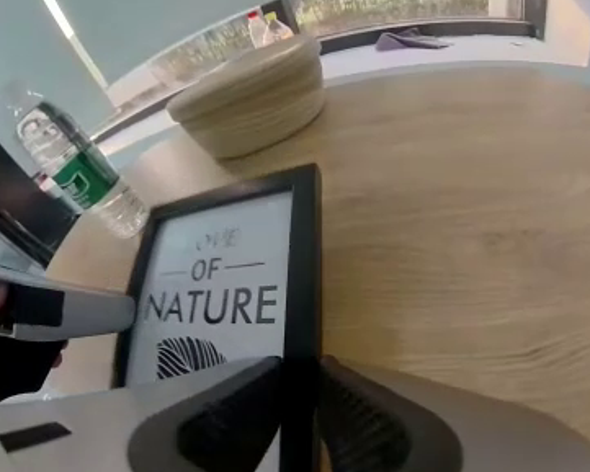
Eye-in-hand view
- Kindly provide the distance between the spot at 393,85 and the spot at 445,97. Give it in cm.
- 9.1 cm
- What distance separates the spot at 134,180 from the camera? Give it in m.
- 0.446 m
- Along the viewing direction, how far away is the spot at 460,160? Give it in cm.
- 19.8 cm
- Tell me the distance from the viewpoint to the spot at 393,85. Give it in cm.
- 33.6 cm
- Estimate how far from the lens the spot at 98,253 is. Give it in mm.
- 323 mm
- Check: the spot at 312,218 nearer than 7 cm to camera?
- nope
